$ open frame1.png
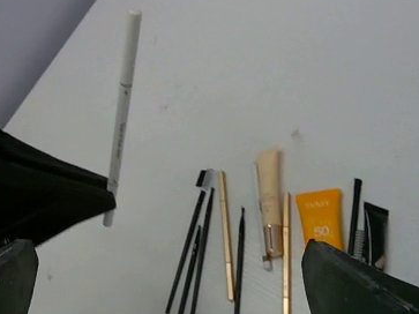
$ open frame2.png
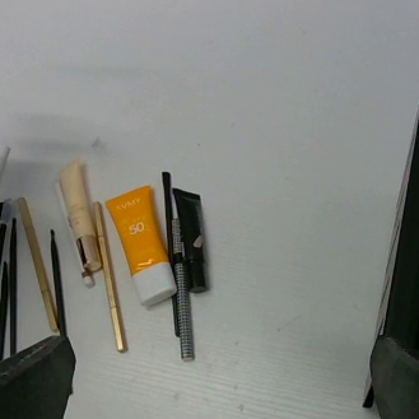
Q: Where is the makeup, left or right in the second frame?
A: Left
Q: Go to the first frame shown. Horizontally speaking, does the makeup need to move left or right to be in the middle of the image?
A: Left
